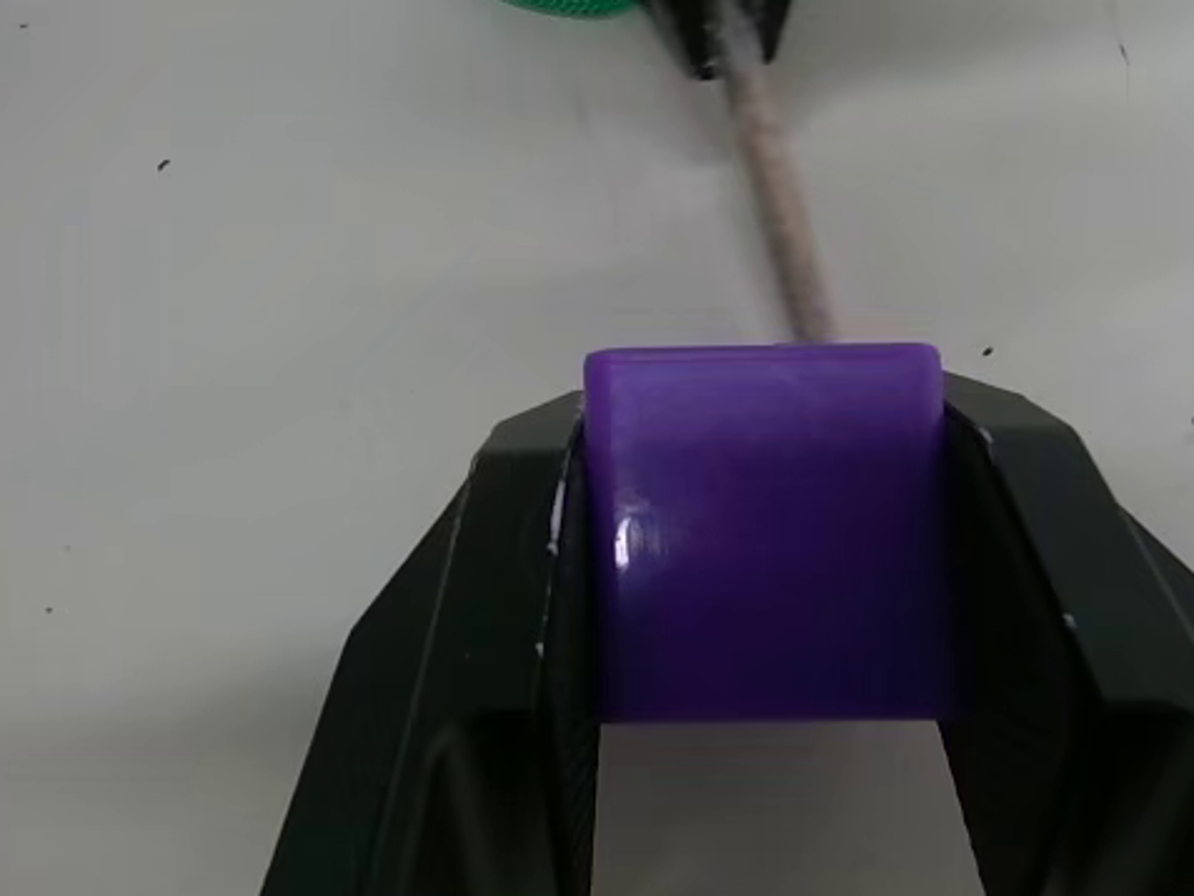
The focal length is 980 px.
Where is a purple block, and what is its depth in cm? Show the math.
Pixel: (764, 476)
Opposite edges: (764, 349), (773, 719)
Size in the image = √((773 - 764)² + (719 - 349)²) = 370 px
Actual size ≈ 2.9 cm
Depth = focal length · actual size / size in the image = 980 · 2.9 / 370 = 7.7 cm
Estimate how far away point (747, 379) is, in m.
0.08
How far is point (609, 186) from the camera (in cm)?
11.1
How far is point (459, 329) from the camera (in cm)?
10.6
